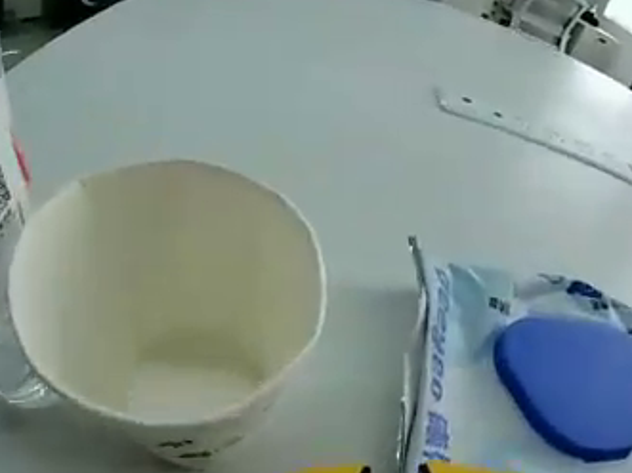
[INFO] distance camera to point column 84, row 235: 9.4 centimetres
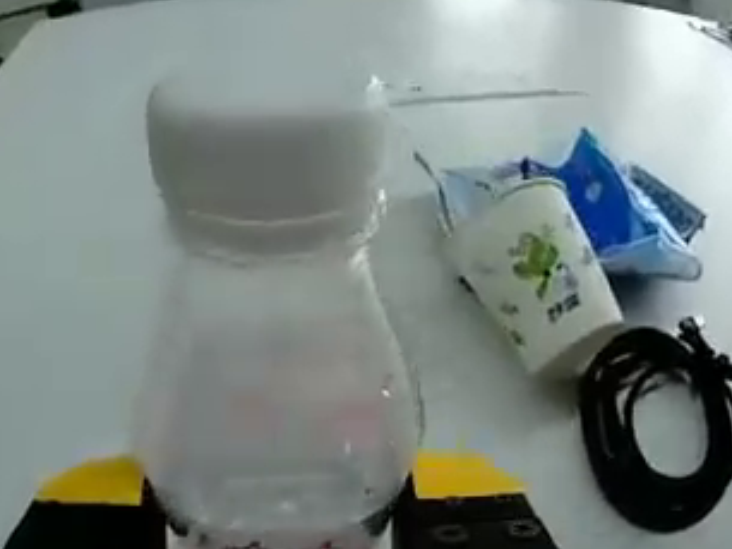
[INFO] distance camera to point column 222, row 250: 5.8 centimetres
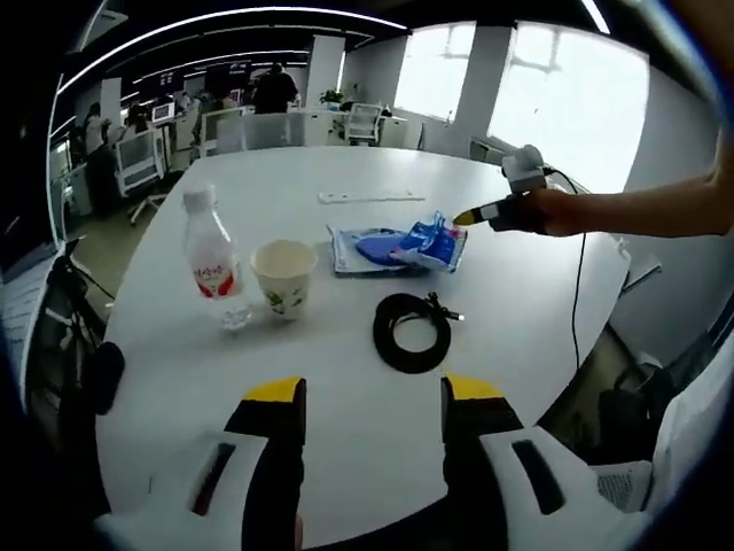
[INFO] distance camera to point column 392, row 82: 365.3 centimetres
